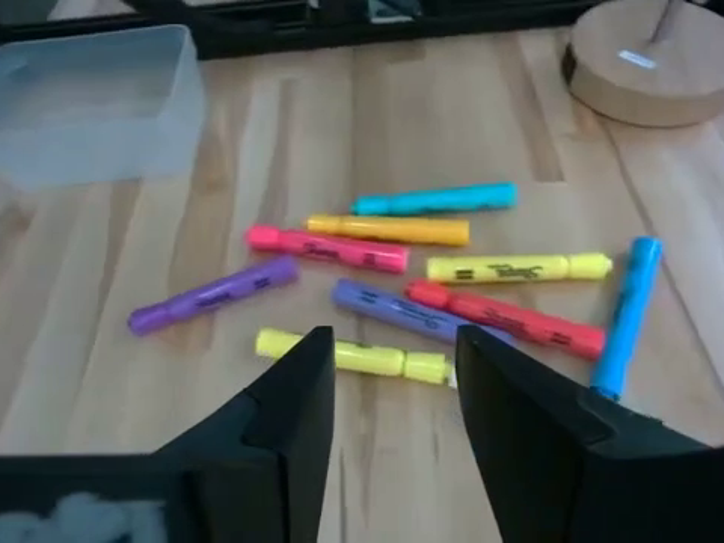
Operator: In which direction and by how much should the end effector translate sideways to align with the red marker seen at (536, 326)?
A) left by 9.9 cm
B) right by 9.9 cm
Robot: B) right by 9.9 cm
Operator: What is the depth gap between the gripper fingertips and the pink marker seen at (382, 257), along the approach direction only?
A) 106.7 cm
B) 22.7 cm
C) 38.0 cm
D) 63.7 cm
Robot: B) 22.7 cm
Operator: distance camera the red marker seen at (536, 326)
A) 30.2 cm
B) 63.4 cm
Robot: A) 30.2 cm
